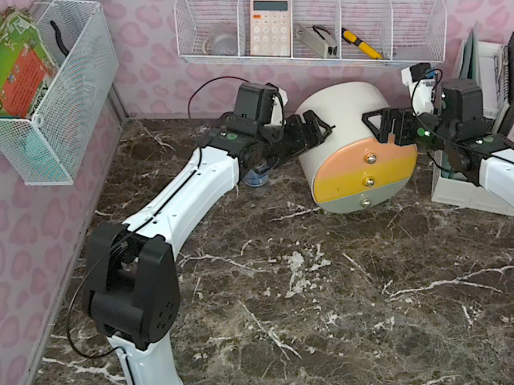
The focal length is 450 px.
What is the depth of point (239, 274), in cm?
93.8
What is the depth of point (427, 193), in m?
1.067
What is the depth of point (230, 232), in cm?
100.5
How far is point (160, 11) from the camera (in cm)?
104.2
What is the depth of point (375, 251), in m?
0.969
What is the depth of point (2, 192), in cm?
77.8
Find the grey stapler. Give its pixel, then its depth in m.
(314, 37), 1.022 m
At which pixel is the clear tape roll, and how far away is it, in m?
(226, 44), 0.998 m
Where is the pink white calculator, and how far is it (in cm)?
(269, 17), 96.6 cm
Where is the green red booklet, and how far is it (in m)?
(14, 68), 0.745 m
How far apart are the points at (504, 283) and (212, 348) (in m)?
0.597
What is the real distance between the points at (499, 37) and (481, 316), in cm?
65.0
